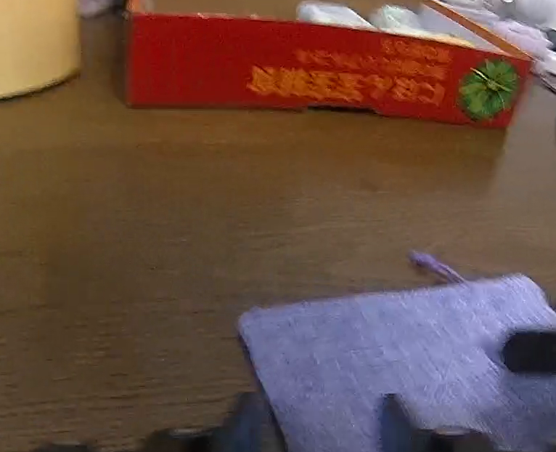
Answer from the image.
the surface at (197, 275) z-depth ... 23.7 cm.
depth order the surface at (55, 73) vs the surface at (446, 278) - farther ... The surface at (55, 73).
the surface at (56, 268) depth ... 22.8 cm.
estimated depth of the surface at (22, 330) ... 19.6 cm.
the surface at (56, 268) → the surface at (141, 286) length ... 4.2 cm.
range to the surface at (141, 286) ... 22.5 cm.
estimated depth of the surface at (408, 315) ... 22.7 cm.
